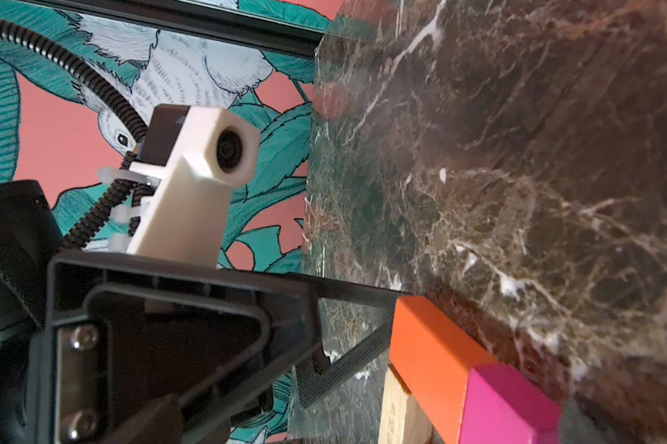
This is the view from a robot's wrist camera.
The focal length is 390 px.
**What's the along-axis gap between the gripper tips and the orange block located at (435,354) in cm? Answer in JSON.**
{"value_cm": 4.2}

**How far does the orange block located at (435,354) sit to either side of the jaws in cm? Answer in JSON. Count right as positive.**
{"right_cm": 2.5}

